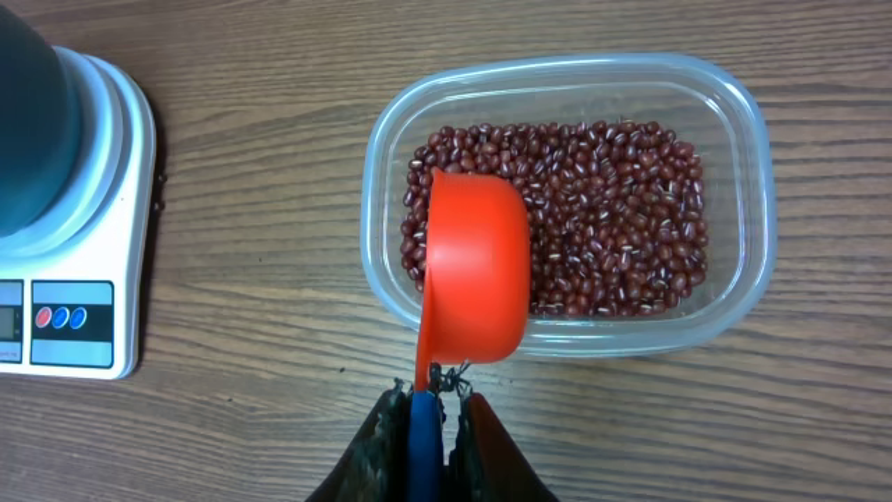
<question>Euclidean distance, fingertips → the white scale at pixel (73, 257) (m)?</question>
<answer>0.311m</answer>
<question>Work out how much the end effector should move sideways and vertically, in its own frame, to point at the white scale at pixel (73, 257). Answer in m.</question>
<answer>0.241m left and 0.055m down</answer>
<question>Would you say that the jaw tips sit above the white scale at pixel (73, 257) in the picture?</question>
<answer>no</answer>
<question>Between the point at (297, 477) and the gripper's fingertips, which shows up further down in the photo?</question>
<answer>the point at (297, 477)</answer>
